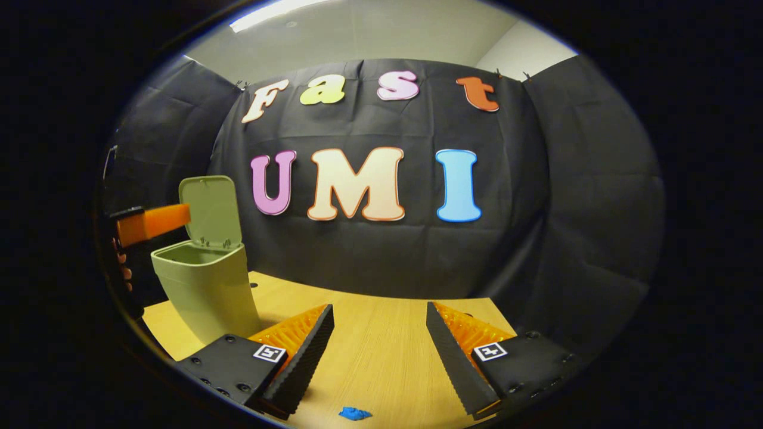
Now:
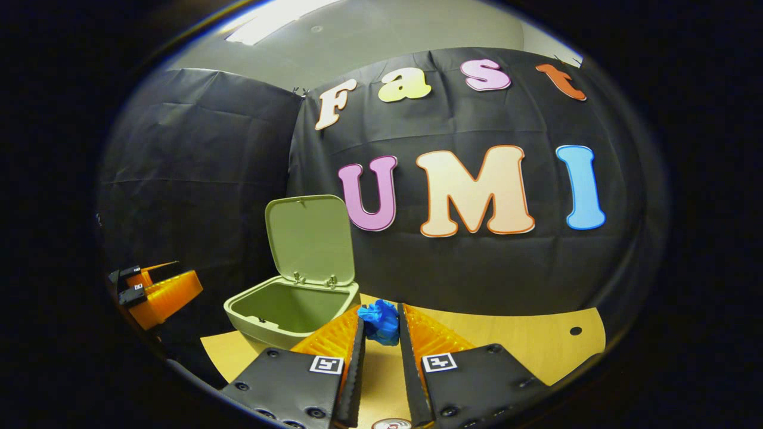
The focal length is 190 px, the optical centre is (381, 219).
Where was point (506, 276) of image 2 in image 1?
[381, 257]
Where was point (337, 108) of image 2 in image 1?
[264, 105]
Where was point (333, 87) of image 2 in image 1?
[268, 85]
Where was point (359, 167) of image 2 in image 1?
[267, 158]
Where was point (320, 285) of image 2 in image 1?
[219, 246]
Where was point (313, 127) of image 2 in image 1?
[240, 120]
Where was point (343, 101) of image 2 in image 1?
[271, 99]
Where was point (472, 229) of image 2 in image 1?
[349, 214]
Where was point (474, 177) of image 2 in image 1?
[355, 172]
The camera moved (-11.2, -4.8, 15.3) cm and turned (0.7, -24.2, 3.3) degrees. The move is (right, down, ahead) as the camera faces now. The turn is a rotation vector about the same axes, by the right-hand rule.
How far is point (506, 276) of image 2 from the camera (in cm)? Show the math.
Match in image 1: (381, 257)
Lens distortion: too large to triangulate
Estimated depth ≈ 51.7 cm
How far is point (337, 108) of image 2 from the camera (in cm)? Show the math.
Match in image 1: (264, 105)
Lens distortion: too large to triangulate
Estimated depth ≈ 81.9 cm
